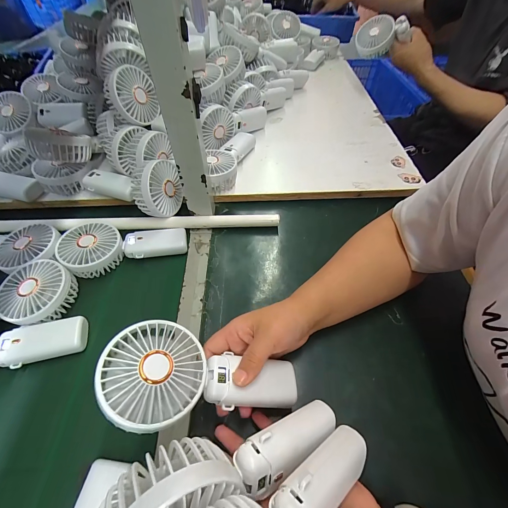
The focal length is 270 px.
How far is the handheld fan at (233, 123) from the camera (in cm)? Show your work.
Edge pixels: (201, 121), (266, 121)
Physical size ~ 13.5 cm
Size in the image = 266 - 201 = 65 px
Depth = focal length * physical size / size in the image = 270 * 13.5 / 65 = 56.1 cm
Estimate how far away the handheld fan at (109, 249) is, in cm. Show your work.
Edge pixels: (59, 263), (183, 228)
Physical size ~ 20.3 cm
Size in the image = sqrt((183 - 59)**2 + (263 - 228)**2) = 129 px
Depth = focal length * physical size / size in the image = 270 * 20.3 / 129 = 42.5 cm
